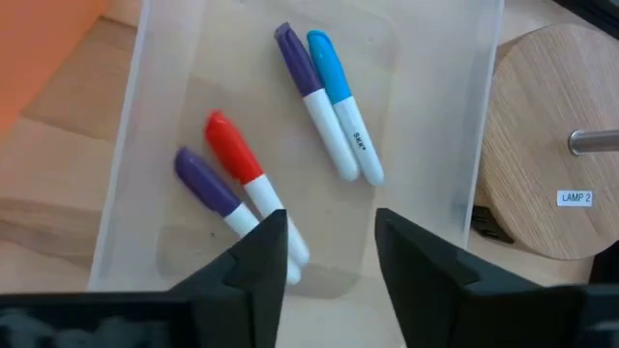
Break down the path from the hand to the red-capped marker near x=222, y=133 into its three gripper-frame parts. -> Looks like 2.1in left, 0.8in up and 2.1in forward.
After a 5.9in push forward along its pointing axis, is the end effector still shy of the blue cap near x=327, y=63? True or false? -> False.
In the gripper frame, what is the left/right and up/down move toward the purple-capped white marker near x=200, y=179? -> Move the gripper 2.4in left and 0.0in up.
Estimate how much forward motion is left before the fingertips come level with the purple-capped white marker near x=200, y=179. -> Around 1.7in forward.
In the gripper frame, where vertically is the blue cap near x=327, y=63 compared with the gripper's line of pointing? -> Should be 2.0in up.
